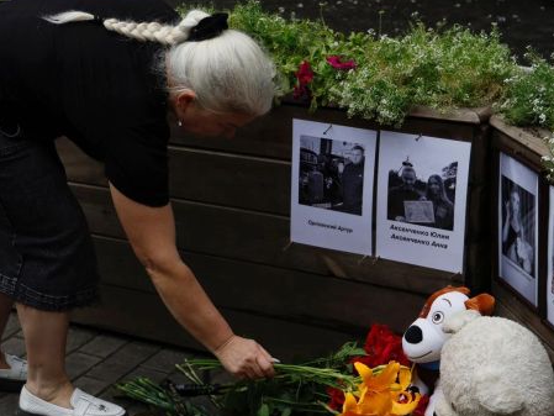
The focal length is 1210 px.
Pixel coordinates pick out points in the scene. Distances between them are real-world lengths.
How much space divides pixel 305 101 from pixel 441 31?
234 cm

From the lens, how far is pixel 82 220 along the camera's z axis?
12.1 feet

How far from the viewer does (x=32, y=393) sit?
3.86 metres

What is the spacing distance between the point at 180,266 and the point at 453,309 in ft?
2.54

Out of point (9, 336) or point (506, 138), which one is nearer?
point (506, 138)

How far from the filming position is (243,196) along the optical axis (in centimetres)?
395

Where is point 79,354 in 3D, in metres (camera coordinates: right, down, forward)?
(-0.71, 0.53, 4.34)

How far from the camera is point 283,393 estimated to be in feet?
12.1

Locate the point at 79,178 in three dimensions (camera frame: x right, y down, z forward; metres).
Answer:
(-0.70, -0.10, 4.26)

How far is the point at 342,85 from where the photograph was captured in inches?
143

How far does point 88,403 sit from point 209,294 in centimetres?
56

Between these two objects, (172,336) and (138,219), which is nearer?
(138,219)

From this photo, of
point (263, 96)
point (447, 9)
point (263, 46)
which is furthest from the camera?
point (447, 9)

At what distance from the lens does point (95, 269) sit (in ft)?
12.3

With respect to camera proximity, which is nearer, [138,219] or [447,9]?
[138,219]

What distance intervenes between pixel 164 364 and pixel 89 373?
0.86 ft

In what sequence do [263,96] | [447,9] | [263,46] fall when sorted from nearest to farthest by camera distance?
1. [263,96]
2. [263,46]
3. [447,9]

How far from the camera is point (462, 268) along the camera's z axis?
11.7 feet

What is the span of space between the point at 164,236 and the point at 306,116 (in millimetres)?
683

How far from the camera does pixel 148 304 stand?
432cm

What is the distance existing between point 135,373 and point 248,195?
78 cm

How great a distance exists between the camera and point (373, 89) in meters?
3.53

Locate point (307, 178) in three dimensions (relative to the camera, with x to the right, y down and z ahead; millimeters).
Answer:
(97, -93, 3801)
